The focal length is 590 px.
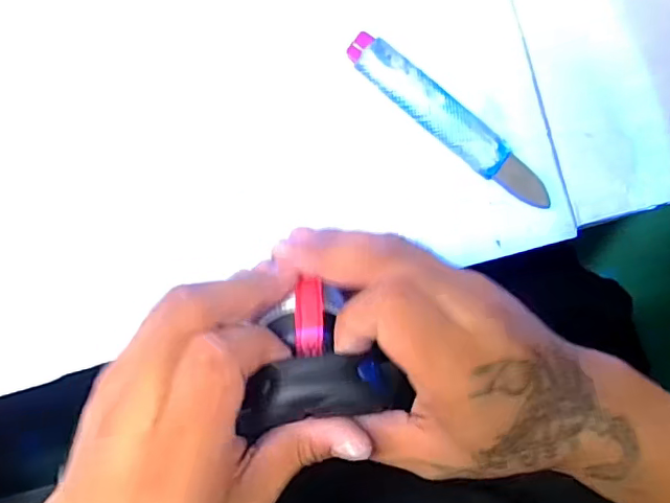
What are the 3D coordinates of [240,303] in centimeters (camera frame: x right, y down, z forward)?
(-4.0, 2.2, 25.5)

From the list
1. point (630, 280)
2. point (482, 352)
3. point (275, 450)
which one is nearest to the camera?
point (482, 352)

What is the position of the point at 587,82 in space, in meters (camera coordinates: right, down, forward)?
(0.174, -0.116, 0.392)

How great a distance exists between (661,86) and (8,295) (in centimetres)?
47.1

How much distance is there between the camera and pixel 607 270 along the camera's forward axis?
1158 millimetres

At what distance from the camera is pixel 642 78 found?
0.390 m

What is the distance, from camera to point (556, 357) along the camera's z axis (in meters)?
0.260

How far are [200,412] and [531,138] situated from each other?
280mm

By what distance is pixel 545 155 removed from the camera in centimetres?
38.8

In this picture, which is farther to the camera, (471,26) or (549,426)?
(471,26)

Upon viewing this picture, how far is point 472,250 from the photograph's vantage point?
15.35 inches

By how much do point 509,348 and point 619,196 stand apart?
8.12 inches

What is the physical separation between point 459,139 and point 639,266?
3.031 ft

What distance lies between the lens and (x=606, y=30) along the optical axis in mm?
393

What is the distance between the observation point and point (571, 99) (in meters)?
0.393

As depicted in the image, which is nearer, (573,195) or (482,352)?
(482,352)

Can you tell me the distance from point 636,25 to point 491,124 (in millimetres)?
125

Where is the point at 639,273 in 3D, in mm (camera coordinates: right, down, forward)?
(607, 44, 1131)

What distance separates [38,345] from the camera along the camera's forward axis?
0.415 metres

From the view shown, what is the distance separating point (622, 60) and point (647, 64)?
0.67 inches

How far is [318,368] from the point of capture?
25.5 cm

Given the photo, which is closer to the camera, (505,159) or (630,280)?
(505,159)

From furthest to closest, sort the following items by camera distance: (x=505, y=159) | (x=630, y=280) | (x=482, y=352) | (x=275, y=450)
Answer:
(x=630, y=280), (x=505, y=159), (x=275, y=450), (x=482, y=352)
